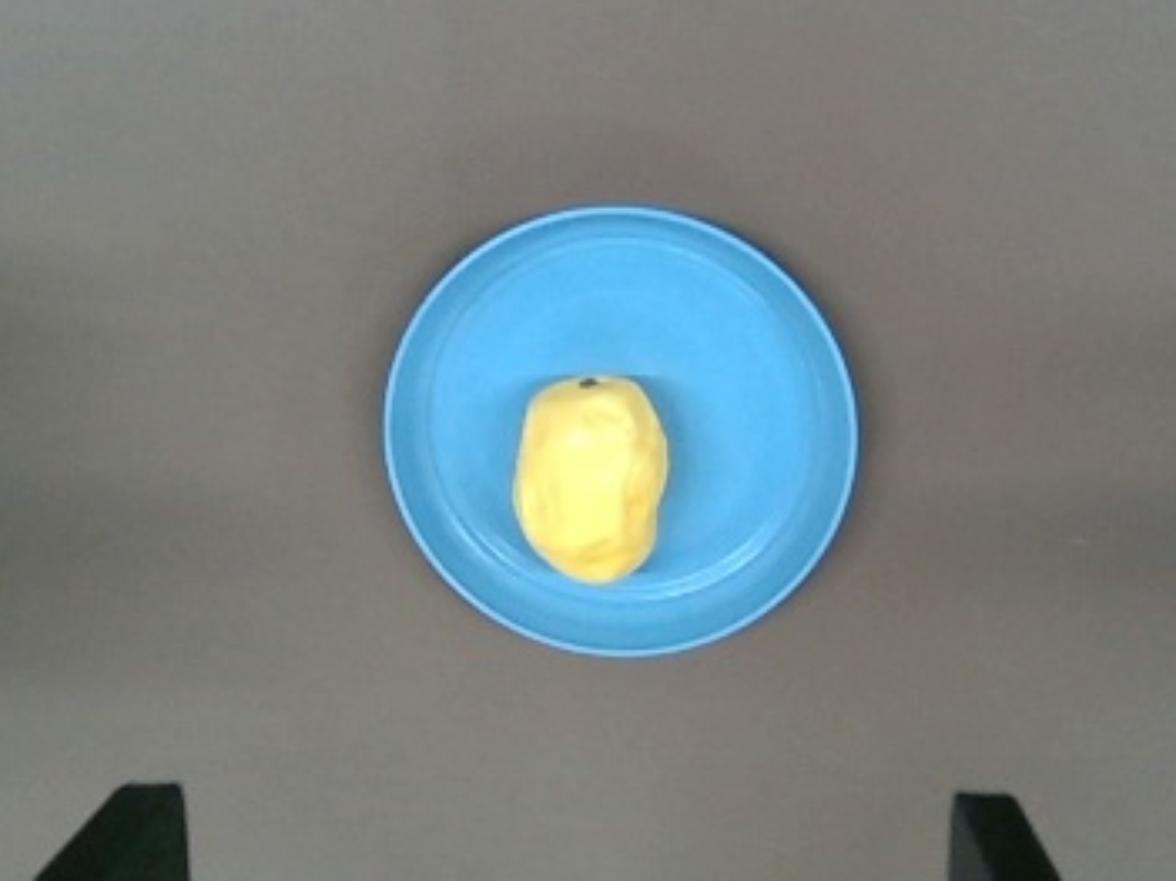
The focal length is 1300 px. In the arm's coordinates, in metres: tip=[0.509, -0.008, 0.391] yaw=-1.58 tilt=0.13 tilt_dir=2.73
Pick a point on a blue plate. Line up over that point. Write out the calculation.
Blue plate: pixel (638, 293)
Spot straight below the gripper: (677, 272)
Error right in the picture: about -0.017 m
Error up in the picture: about -0.009 m
Picture right, in the arm's axes = (cos(yaw), sin(yaw)) = (cos(-1.58), sin(-1.58)) = (-0.009, -1.000)
Picture up, in the arm's axes = (-sin(yaw), cos(yaw)) = (1.000, -0.009)
Move = error right * picture right + error up * picture up = -0.017 * (-0.009, -1.000) + (-0.009) * (1.000, -0.009) = (-0.009, 0.017) m
Goal = tip + move = (0.509, -0.008) + (-0.009, 0.017) = (0.500, 0.009) m
Length of the move = sqrt((-0.009)^2 + 0.017^2) = 0.019 m
Lined up to begin with (within 0.02 m)? 0.019 < 0.02, so yes
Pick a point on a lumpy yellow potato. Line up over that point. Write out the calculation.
Lumpy yellow potato: pixel (594, 463)
Spot straight below the gripper: (677, 272)
Error right in the picture: about -0.032 m
Error up in the picture: about -0.068 m
Picture right, in the arm's axes = (cos(yaw), sin(yaw)) = (cos(-1.58), sin(-1.58)) = (-0.009, -1.000)
Picture up, in the arm's axes = (-sin(yaw), cos(yaw)) = (1.000, -0.009)
Move = error right * picture right + error up * picture up = -0.032 * (-0.009, -1.000) + (-0.068) * (1.000, -0.009) = (-0.068, 0.033) m
Goal = tip + move = (0.509, -0.008) + (-0.068, 0.033) = (0.441, 0.025) m
Length of the move = sqrt((-0.068)^2 + 0.033^2) = 0.076 m
Lined up to begin with (within 0.02 m)? 0.076 >= 0.02, so no
